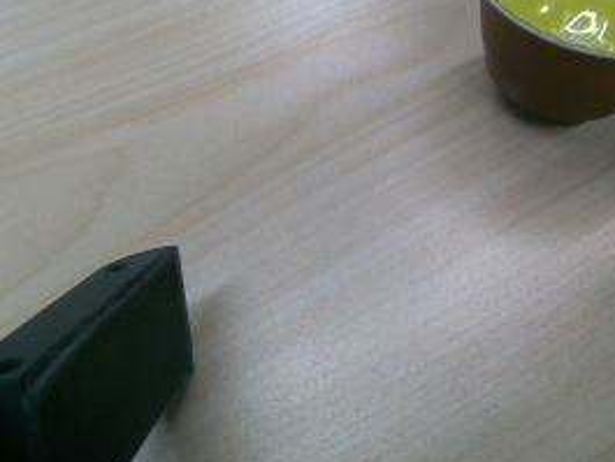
point (291, 393) depth (from camera) (inches): 3.9
point (128, 377) z distance from camera (inches): 2.9
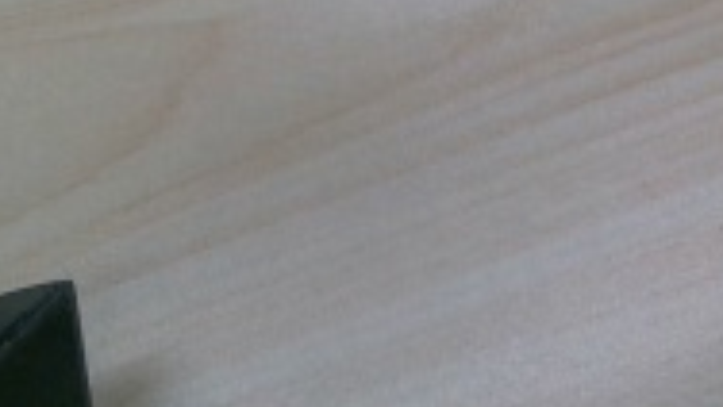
point (582, 94) depth (from camera) (inches): 4.9
point (463, 63) z distance from camera (inches): 5.1
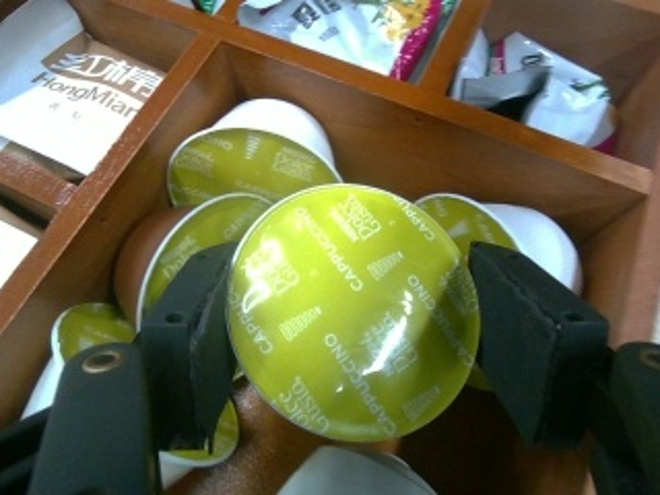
point (359, 430) depth (from camera) (inches): 3.0
point (168, 40) z distance from camera (inches): 5.3
